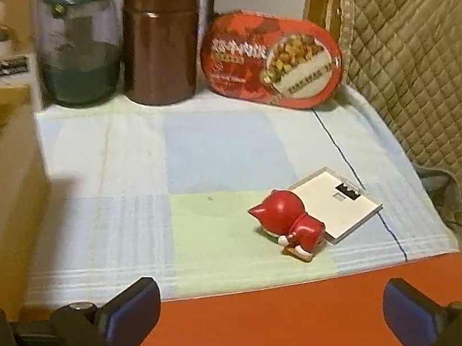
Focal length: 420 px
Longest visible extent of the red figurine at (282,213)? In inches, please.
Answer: 2.6 in
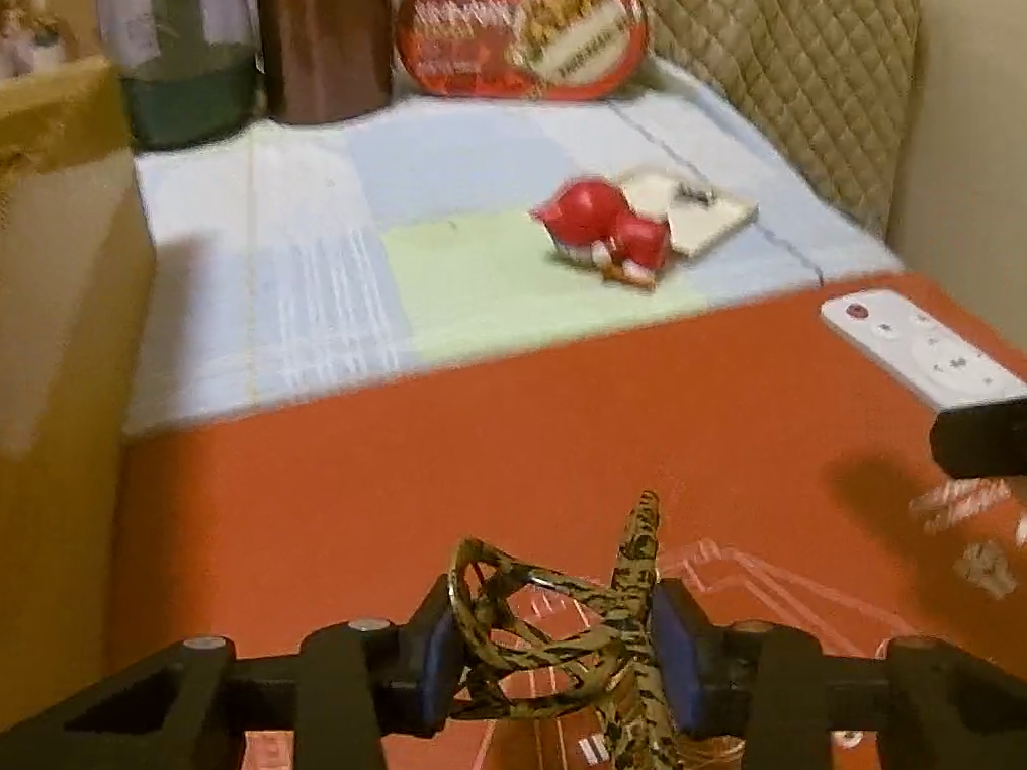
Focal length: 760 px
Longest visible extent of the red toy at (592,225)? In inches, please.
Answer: 2.6 in
